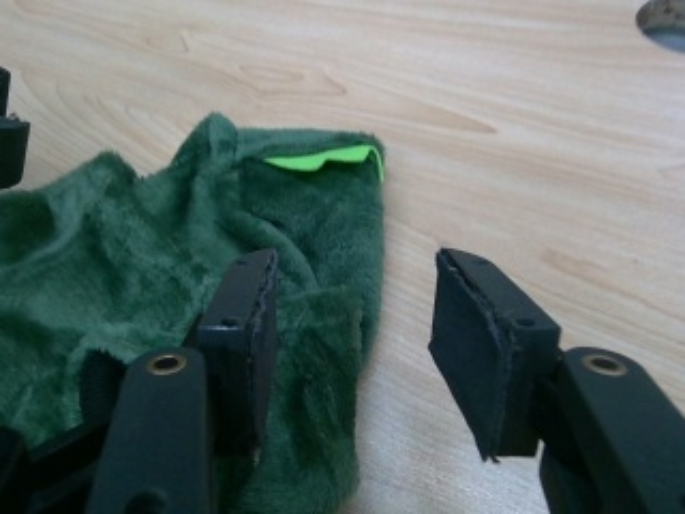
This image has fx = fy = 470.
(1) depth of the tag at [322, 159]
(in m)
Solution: 0.171
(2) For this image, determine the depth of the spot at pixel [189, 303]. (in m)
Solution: 0.149
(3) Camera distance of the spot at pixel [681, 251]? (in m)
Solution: 0.164
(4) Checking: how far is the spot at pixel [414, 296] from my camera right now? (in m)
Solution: 0.163
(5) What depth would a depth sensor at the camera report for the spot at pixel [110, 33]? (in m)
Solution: 0.271
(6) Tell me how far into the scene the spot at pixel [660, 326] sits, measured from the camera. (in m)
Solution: 0.151
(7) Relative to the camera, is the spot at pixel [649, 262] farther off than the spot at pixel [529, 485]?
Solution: yes
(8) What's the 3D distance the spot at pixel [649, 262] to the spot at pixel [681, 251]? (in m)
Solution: 0.012
